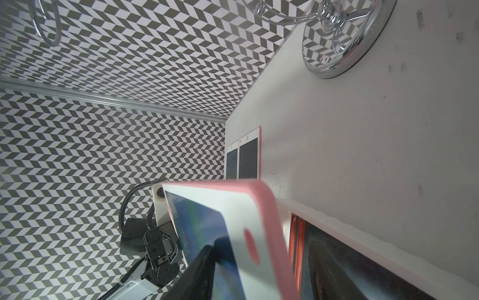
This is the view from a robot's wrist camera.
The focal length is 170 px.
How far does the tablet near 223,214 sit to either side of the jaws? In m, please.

Left 0.009 m.

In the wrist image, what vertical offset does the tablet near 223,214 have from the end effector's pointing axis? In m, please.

Up 0.031 m.

